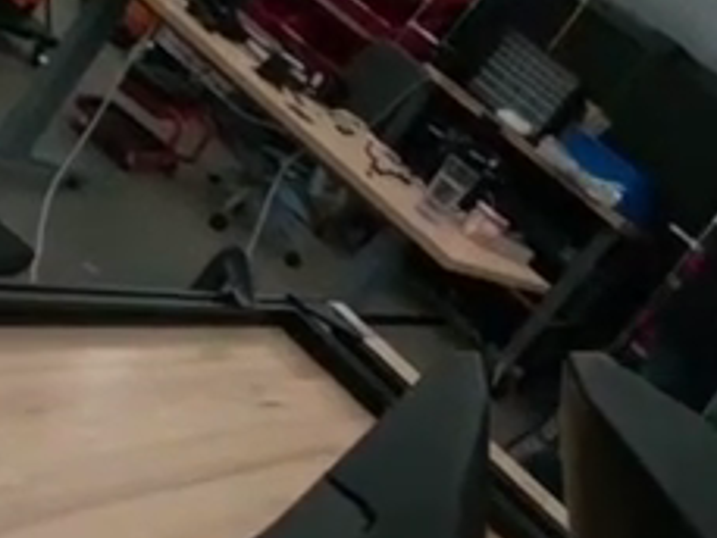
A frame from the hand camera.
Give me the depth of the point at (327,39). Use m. 4.78
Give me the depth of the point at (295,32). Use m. 4.81
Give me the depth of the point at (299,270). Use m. 3.78
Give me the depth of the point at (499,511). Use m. 0.80
